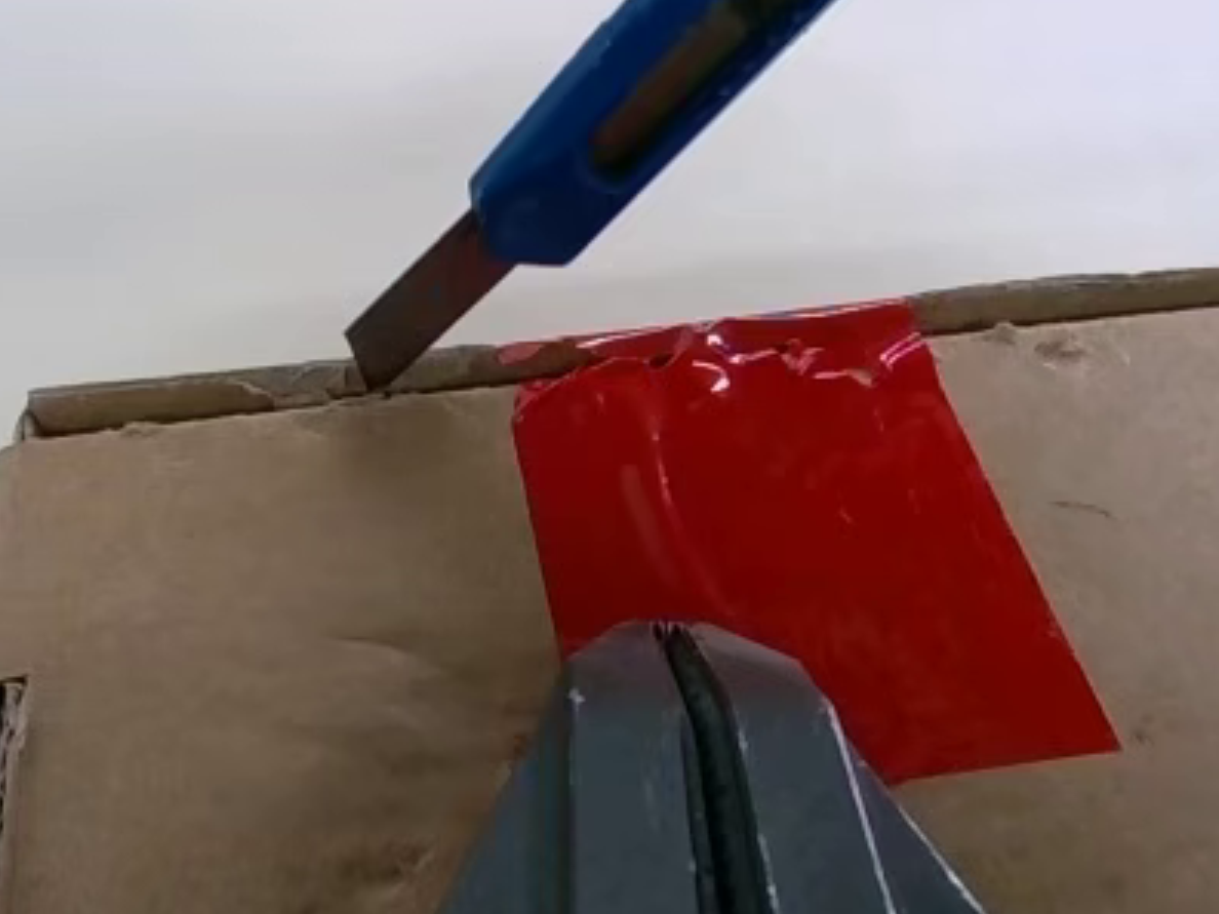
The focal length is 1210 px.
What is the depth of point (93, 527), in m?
0.109
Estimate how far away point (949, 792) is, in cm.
10.0
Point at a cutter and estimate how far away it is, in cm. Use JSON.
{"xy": [666, 35], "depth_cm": 9.5}
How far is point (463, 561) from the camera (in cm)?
10.8
